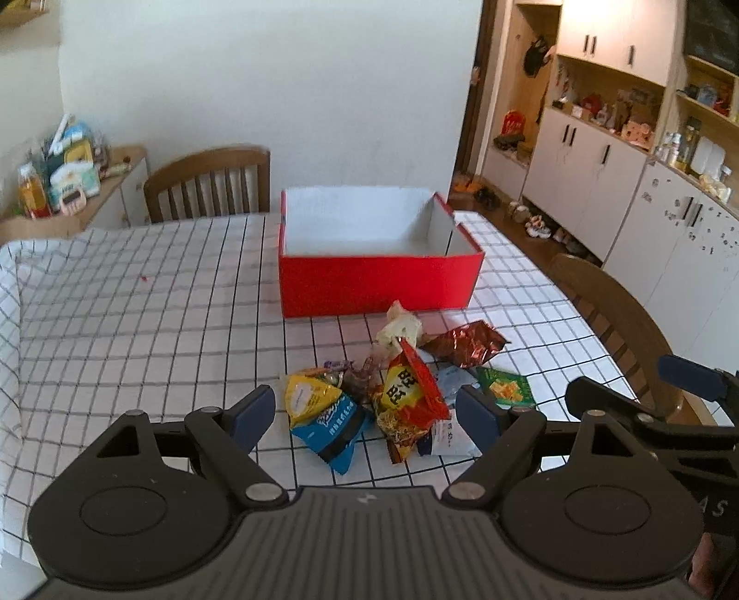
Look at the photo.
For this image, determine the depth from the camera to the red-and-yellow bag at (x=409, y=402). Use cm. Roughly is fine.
32
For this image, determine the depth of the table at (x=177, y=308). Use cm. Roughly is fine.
47
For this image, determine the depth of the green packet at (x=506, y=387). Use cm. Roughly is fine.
38
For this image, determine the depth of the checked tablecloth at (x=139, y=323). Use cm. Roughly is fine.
44
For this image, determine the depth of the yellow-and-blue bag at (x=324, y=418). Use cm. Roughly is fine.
32
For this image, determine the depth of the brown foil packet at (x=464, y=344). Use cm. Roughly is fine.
40
